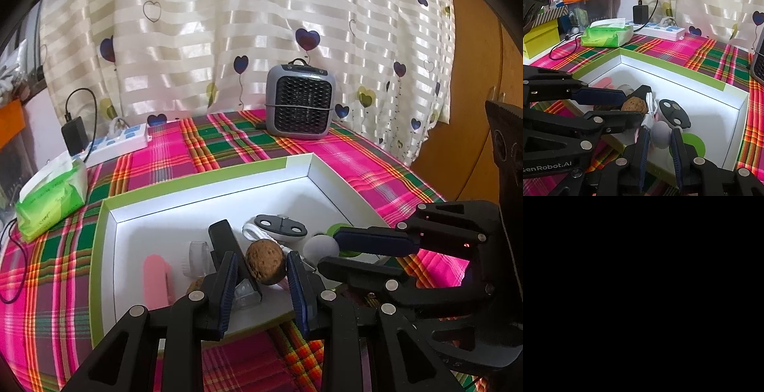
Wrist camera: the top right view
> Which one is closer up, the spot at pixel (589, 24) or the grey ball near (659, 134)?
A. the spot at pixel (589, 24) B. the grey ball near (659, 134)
B
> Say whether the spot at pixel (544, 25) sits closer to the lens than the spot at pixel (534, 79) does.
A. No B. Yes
A
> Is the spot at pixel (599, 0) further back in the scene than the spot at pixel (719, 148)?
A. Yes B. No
A
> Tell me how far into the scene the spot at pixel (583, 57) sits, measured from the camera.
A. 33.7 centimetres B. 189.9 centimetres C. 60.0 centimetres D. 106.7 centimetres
A
